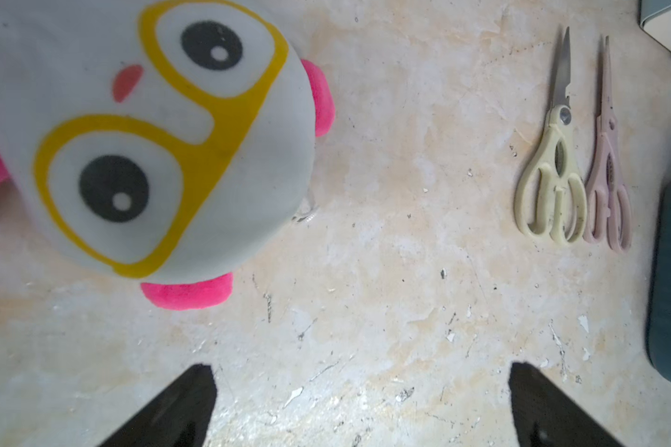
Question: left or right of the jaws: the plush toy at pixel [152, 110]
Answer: Left.

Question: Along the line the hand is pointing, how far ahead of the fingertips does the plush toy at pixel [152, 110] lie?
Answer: Approx. 1.6 in.

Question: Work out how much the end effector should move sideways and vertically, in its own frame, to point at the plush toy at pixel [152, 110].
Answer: Left by 2.7 in / up by 2.6 in.

